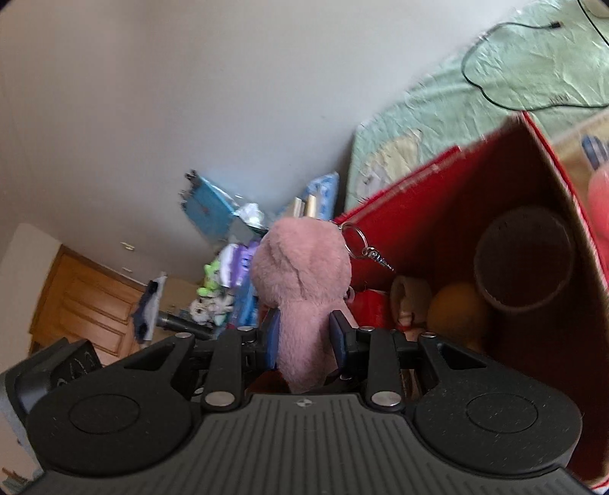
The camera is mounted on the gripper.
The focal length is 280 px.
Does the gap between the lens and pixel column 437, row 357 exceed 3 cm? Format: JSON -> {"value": true}
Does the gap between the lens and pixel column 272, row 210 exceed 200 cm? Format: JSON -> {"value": false}
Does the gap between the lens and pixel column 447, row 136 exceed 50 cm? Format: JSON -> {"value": false}
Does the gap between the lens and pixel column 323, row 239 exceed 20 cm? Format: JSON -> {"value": false}
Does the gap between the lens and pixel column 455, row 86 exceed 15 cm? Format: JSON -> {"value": true}
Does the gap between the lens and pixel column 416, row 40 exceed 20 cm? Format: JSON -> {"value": true}
